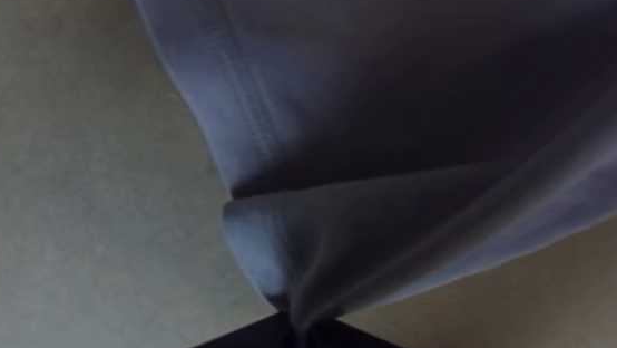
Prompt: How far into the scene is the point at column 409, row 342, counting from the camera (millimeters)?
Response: 139 mm.

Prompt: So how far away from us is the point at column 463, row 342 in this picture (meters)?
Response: 0.143 m.

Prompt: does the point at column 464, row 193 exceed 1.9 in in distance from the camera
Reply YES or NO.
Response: YES.

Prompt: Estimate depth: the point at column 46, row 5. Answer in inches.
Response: 3.5 in.

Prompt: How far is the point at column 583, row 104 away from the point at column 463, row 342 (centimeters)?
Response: 10.8 cm.

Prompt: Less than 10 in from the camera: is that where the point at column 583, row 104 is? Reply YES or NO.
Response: YES.

